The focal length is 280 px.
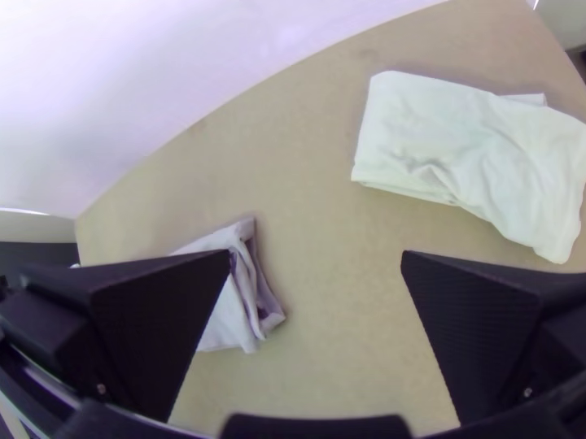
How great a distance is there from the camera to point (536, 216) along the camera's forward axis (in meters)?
0.221

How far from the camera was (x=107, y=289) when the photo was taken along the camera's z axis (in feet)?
0.162

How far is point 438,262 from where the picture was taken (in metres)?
0.078

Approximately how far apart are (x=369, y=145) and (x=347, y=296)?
19.2cm

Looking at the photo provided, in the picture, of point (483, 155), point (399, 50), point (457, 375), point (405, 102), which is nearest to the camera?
point (457, 375)

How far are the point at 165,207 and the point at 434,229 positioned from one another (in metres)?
0.444

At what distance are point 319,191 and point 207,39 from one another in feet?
1.089

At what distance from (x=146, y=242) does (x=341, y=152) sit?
0.413 metres

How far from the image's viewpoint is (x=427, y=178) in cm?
27.3

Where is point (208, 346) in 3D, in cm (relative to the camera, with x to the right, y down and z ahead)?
(-14.8, 22.3, 43.6)

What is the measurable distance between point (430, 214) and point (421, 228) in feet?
0.068

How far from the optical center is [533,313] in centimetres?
3.8

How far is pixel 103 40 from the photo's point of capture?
1.003 feet

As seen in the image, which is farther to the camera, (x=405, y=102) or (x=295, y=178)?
(x=295, y=178)

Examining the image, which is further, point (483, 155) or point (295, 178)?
point (295, 178)

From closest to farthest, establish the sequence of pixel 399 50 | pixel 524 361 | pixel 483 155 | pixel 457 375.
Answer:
pixel 524 361, pixel 457 375, pixel 483 155, pixel 399 50

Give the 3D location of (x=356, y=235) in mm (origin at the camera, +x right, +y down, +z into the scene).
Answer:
(80, 21, 346)

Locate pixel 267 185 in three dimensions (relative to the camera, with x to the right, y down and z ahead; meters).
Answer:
(-0.037, -0.048, 0.396)

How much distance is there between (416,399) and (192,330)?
37.9 cm

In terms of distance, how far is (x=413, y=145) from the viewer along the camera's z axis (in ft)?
0.898

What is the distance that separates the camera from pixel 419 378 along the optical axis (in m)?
0.311

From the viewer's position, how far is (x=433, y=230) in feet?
1.011

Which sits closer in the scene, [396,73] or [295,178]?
[396,73]
